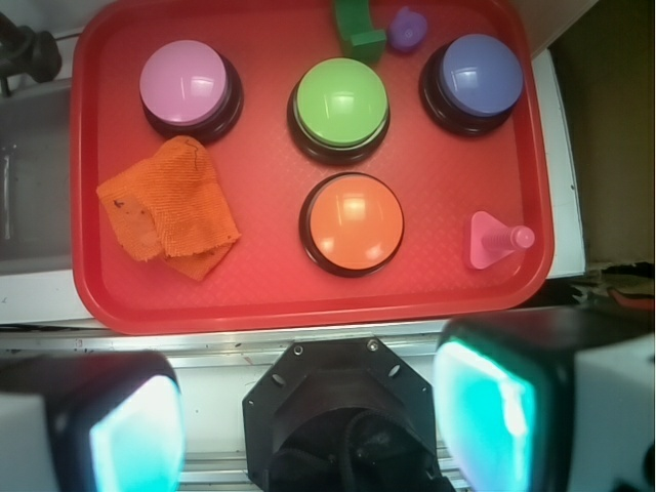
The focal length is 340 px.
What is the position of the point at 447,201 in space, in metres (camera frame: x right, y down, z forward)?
(0.118, -0.043, 0.290)

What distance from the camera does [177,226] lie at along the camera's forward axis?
23.6cm

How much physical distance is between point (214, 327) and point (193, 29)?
0.881ft

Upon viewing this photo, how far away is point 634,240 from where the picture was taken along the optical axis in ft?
0.846

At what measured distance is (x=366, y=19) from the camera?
0.277m

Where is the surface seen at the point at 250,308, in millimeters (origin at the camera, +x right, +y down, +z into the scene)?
(-51, 48, 284)

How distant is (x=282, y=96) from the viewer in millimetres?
293

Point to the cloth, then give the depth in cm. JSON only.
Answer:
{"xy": [170, 210], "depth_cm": 23.1}

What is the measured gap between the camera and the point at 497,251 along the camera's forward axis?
0.275m

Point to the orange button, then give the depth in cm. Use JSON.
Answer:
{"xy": [354, 220], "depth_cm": 25.9}

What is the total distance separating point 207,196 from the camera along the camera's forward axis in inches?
10.39

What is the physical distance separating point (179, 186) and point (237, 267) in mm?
83

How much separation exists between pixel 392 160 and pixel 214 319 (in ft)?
0.662

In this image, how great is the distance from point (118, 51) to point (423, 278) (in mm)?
344

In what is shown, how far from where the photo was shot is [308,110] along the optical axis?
0.849 ft

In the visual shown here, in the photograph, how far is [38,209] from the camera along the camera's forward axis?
29.0 centimetres
